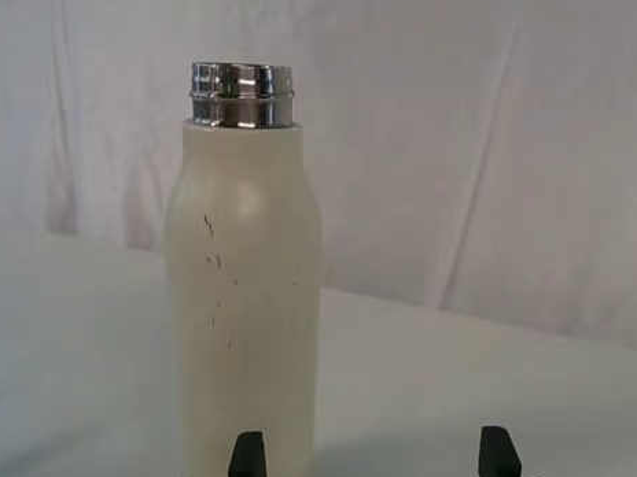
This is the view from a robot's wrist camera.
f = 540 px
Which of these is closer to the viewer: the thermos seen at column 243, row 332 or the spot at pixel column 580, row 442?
the thermos seen at column 243, row 332
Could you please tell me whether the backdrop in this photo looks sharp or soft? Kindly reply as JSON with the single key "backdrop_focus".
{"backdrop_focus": "soft"}
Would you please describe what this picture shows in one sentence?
A cream-coloured bottle with a shiny metal neck and a few dark marks stands on a pale surface in front of a whitish fabric backdrop, with two dark gripper tips at the bottom edge.
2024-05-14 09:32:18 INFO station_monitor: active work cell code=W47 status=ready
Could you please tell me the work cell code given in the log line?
The work cell code is W47.
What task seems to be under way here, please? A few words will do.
Possibly reaching for a bottle.
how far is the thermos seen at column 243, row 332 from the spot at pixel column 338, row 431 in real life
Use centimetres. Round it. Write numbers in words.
eighteen centimetres
